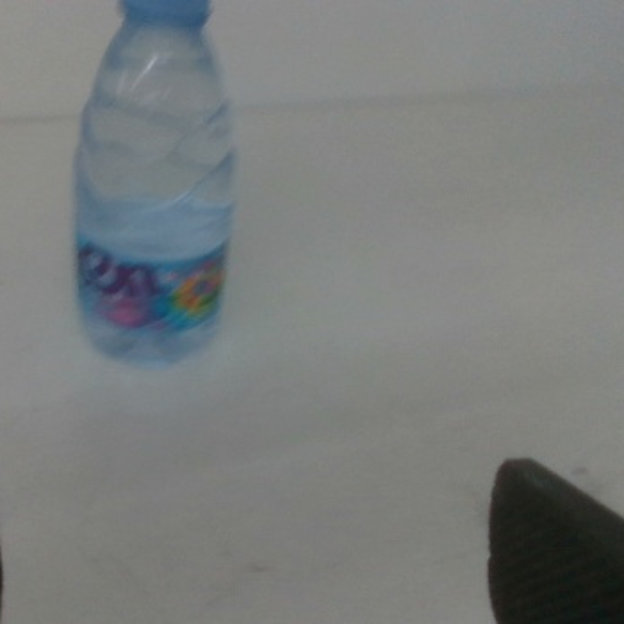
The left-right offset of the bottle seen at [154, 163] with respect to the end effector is 1.0 in to the left.
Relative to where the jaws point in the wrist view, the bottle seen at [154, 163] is 0.8 in up.
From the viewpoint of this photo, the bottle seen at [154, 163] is 11.7 in away.
